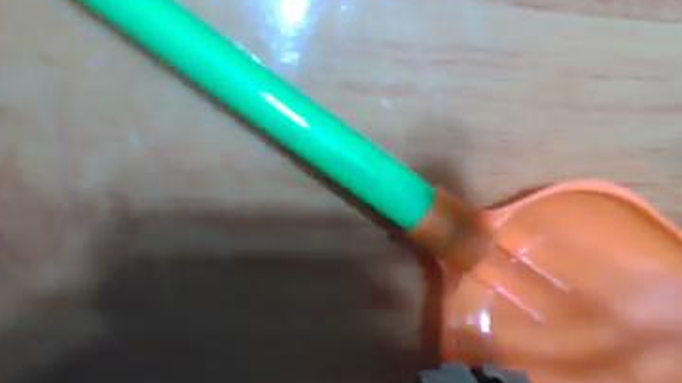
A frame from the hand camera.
Input: Is the point at column 324, row 319 at less than 15 centimeters from the camera?
Options: No | Yes
Output: No
Input: dist the point at column 48, row 255 to the point at column 413, row 8?
Options: 36.6 centimeters | 53.8 centimeters | 16.9 centimeters | 24.9 centimeters
Output: 16.9 centimeters
Input: the depth at the point at column 607, row 330?
Options: 72.5 centimeters | 33.9 centimeters
Output: 33.9 centimeters
Input: Report the point-to-point distance between the point at column 324, row 319 and the point at column 607, row 330.
Options: 11.1 centimeters | 32.3 centimeters | 18.9 centimeters
Output: 11.1 centimeters
